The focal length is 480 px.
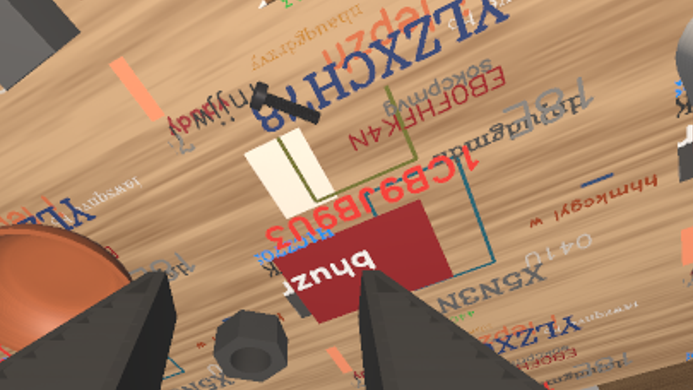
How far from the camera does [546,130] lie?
227 millimetres

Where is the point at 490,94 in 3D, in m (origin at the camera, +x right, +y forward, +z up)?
(0.060, 0.214, 0.042)

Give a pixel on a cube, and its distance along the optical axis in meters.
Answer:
[12,28], 0.152 meters

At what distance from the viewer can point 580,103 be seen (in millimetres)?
221

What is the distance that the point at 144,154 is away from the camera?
21.1cm

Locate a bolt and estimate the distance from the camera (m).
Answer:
(281, 105), 0.197 m

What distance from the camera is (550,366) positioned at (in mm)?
330

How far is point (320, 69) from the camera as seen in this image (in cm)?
19.9

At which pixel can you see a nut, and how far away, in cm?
[250, 334], 26.0 cm

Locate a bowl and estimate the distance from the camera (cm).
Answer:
(28, 281), 24.0 cm

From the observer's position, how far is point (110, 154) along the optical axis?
209mm

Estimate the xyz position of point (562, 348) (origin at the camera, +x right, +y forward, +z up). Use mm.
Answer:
(136, 319, -99)

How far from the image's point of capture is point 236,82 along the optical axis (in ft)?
0.650

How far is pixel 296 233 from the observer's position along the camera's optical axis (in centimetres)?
24.6
